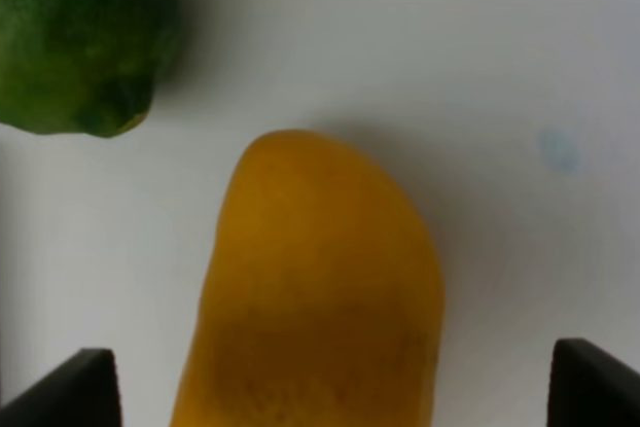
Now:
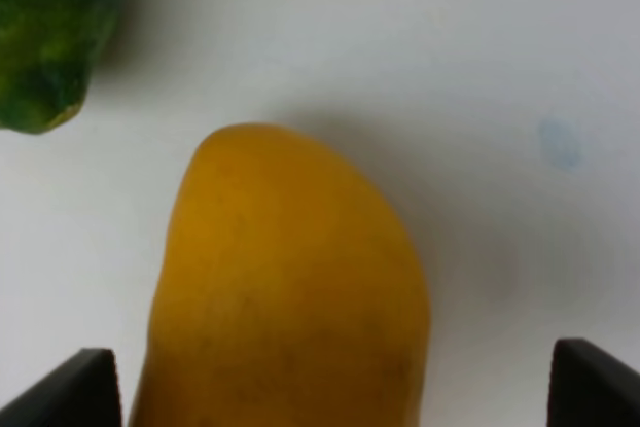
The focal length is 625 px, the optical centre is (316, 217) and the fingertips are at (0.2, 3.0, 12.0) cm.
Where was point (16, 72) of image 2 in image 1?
[97, 84]
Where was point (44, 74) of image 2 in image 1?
[120, 87]
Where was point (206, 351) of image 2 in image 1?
[251, 318]
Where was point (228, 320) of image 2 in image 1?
[271, 293]
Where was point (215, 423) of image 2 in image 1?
[259, 380]
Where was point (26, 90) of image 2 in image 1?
[103, 100]
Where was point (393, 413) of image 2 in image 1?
[411, 375]
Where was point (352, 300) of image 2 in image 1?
[377, 274]
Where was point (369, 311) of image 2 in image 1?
[392, 284]
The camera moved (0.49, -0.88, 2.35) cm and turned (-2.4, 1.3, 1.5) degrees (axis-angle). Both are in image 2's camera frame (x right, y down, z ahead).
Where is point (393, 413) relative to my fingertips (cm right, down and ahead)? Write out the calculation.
Same point in image 1: (411, 375)
Lens distortion: small
Without the rotation = (411, 375) rotated by (2.4, -1.3, -1.5) degrees = (399, 345)
Disparity in y = 345 - 413 = -68 px
Pixels from centre = 345 - 217 = 128 px
Depth = (focal length * move down - pixels from centre * move ahead) / disparity = (625 * (-0.88) - 128 * 2.35) / (-68) = (-550 - 300.8) / (-68) = -850.8 / (-68) = 12.5 cm
Right of the camera = (x - centre x) * depth / focal length = (393 - 316) * 12.5 / 625 = 1.5 cm
Down from the camera = (y - centre y) * depth / focal length = (413 - 217) * 12.5 / 625 = 3.9 cm
Offset = (right, down, depth) - fingertips = (1.5, 3.9, 12.5) - (0.2, 3.0, 12.0) = (1.3, 0.9, 0.5) cm
Between the fingers? yes
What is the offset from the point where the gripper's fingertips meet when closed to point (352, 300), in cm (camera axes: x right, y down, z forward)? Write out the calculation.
Same point in image 1: (377, 274)
Lens distortion: small
Without the rotation = (377, 274) rotated by (2.4, -1.3, -1.5) degrees = (364, 246)
Disparity in y = 246 - 300 = -54 px
Pixels from centre = 246 - 217 = 29 px
Depth = (focal length * move down - pixels from centre * move ahead) / disparity = (625 * (-0.88) - 29 * 2.35) / (-54) = (-550 - 68.15) / (-54) = -618.15 / (-54) = 11.4 cm
Right of the camera = (x - centre x) * depth / focal length = (352 - 316) * 11.4 / 625 = 0.7 cm
Down from the camera = (y - centre y) * depth / focal length = (300 - 217) * 11.4 / 625 = 1.5 cm
Offset = (right, down, depth) - fingertips = (0.7, 1.5, 11.4) - (0.2, 3.0, 12.0) = (0.5, -1.5, -0.6) cm
Between the fingers? maybe
